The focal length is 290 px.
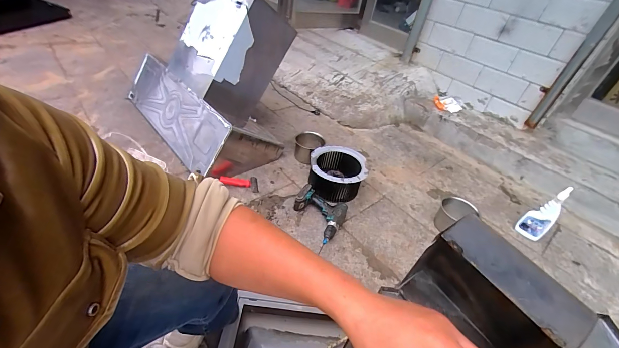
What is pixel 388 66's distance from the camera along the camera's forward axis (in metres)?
2.13

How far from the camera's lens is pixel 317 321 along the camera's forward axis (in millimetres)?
842

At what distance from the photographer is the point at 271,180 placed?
4.255 feet

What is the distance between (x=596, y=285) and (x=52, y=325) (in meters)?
1.66

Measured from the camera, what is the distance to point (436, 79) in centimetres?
210.5

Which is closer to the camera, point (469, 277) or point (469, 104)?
point (469, 277)

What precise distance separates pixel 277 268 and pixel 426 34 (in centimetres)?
236.3

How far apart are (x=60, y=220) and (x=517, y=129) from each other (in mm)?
2273

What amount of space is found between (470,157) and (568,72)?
0.70 meters

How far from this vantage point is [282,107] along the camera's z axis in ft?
6.06

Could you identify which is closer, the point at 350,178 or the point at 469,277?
the point at 469,277

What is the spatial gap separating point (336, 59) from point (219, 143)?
57.31 inches

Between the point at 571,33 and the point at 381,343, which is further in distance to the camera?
the point at 571,33

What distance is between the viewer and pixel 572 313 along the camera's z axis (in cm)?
25.1

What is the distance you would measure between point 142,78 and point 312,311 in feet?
5.16

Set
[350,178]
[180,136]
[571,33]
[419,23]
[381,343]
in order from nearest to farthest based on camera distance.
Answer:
1. [381,343]
2. [350,178]
3. [180,136]
4. [571,33]
5. [419,23]

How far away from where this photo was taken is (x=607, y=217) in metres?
1.42

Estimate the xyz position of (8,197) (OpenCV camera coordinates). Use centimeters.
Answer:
(-18.5, 1.5, 17.7)

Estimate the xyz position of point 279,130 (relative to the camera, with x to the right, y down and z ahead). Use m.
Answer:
(-0.174, -0.251, 1.649)

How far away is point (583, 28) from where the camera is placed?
1553 millimetres

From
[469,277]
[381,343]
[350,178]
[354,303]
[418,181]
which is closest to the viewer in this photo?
[381,343]

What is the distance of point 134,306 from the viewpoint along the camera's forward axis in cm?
40.2

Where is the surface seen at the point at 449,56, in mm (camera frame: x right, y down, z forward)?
(1021, -856, 2105)
